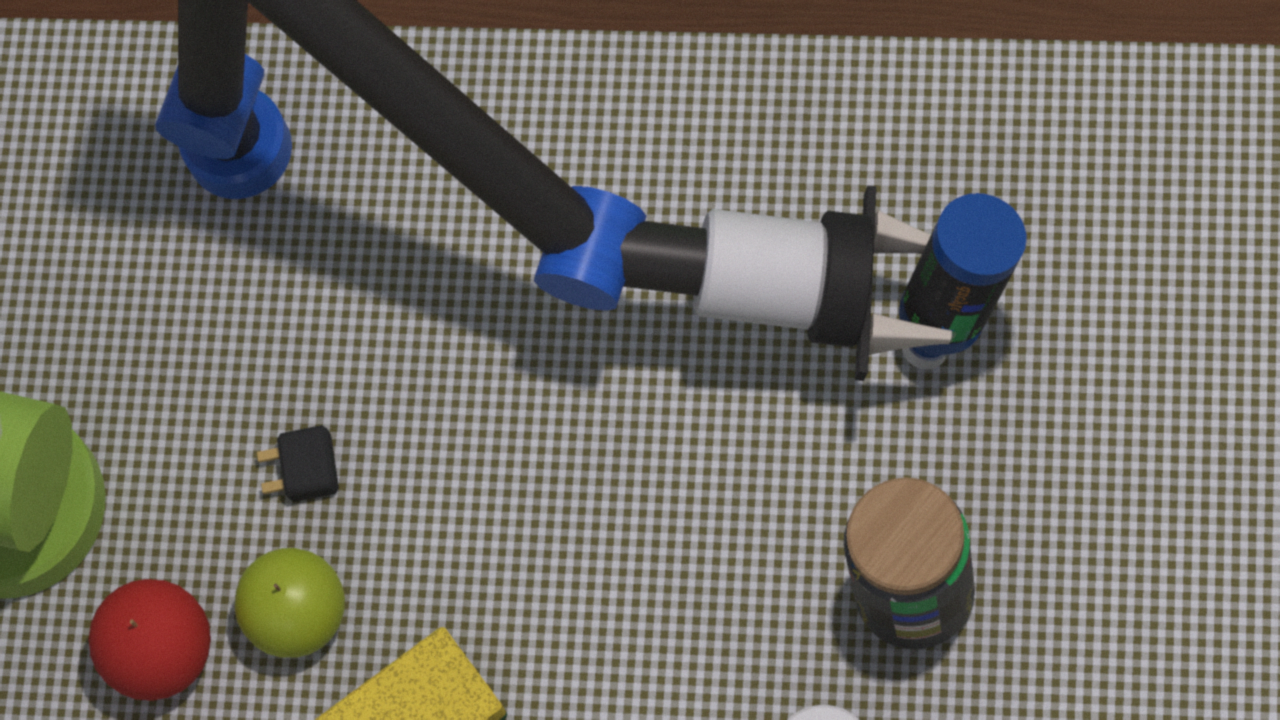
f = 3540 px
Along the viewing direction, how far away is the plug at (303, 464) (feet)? 7.5 feet or so.
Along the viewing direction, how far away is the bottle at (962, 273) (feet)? 7.0 feet or so.
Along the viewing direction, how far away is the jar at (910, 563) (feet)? 6.9 feet or so.
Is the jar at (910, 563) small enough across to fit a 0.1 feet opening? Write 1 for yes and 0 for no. 0
